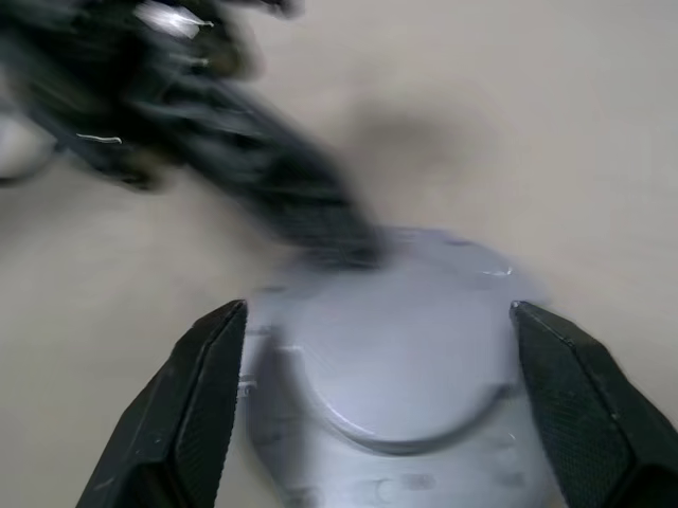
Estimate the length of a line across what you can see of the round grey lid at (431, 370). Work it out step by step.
Real size ≈ 4.3 cm
Endpoints: (376, 271), (462, 426)
Size in pixels = √((462 - 376)² + (426 - 271)²) = 177 px
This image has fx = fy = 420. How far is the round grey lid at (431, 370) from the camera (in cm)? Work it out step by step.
Depth = focal length · real size / size in pixels = 420 · 4.3 / 177 = 10.2 cm
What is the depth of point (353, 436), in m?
0.09
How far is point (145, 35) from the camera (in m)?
0.11
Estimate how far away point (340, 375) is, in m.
0.10
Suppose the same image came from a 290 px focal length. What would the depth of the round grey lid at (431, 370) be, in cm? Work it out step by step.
Depth = focal length · real size / size in pixels = 290 · 4.3 / 177 = 7.0 cm
